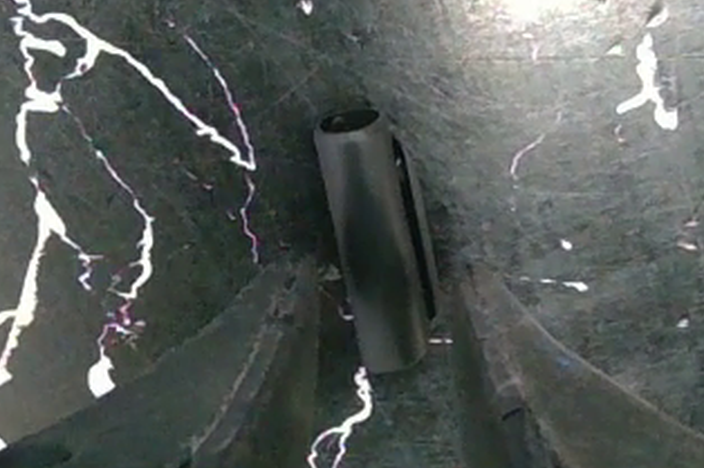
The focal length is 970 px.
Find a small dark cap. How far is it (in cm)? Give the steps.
Pixel: (377, 236)
Endpoints: (336, 248), (426, 229)
Apparent size = sqrt((426 - 336)**2 + (248 - 229)**2) = 92 px
Real size ~ 1.4 cm
Distance from the camera = focal length * real size / apparent size = 970 * 1.4 / 92 = 14.8 cm
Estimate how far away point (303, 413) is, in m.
0.132
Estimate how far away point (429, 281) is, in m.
0.156
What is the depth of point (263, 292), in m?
0.128
